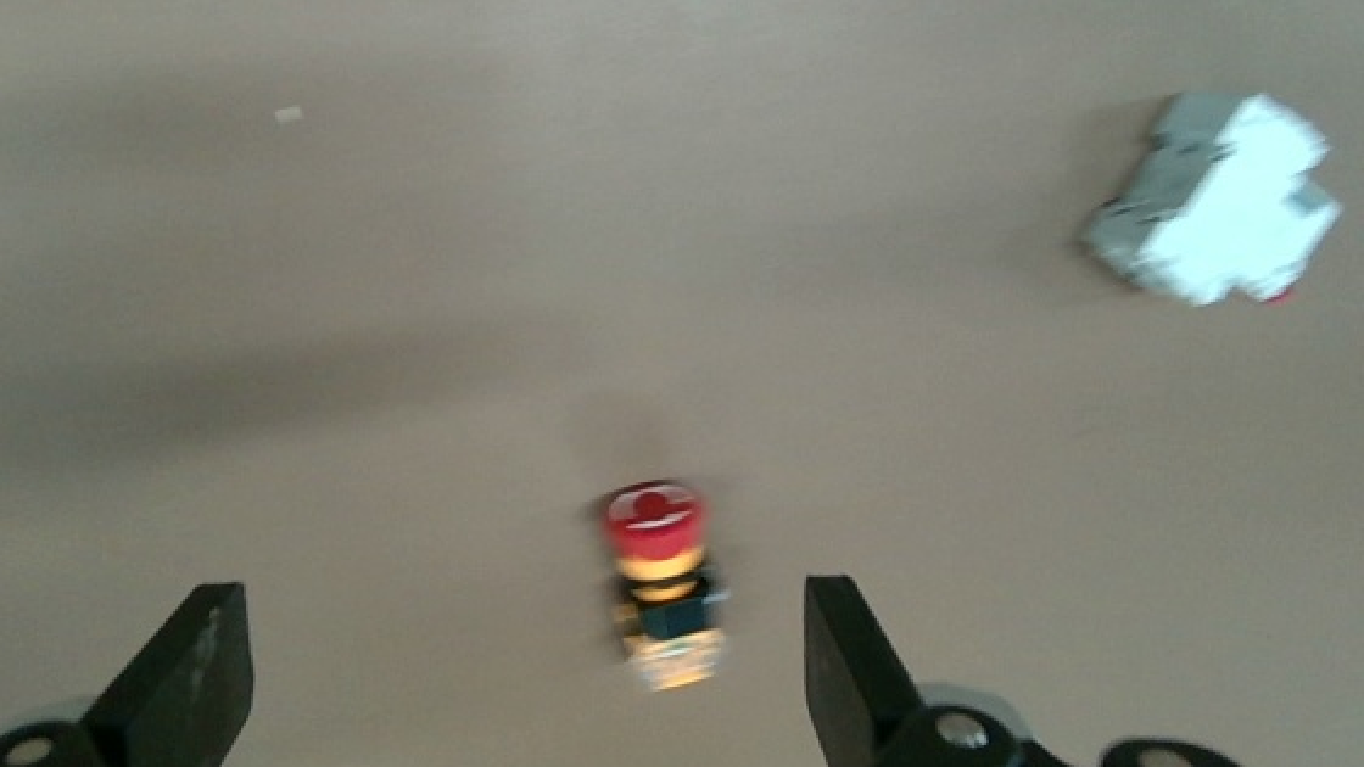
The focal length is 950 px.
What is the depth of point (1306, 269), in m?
0.423
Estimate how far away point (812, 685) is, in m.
0.145
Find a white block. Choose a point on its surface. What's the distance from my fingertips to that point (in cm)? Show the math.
Where the fingertips would meet: at (527, 595), depth: about 16.4 cm
White block: at (1216, 203), depth: about 36.8 cm
Ahead = object depth - fingertip depth = 36.8 - 16.4 = 20.4 cm
Right of the fingertips: about 25.8 cm
Down from the fingertips: about -7.9 cm
Total distance = sqrt(ahead^2 + right^2 + down^2) = sqrt(20.4^2 + 25.8^2 + (-7.9)^2) = 33.8 cm
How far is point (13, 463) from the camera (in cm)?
34.0
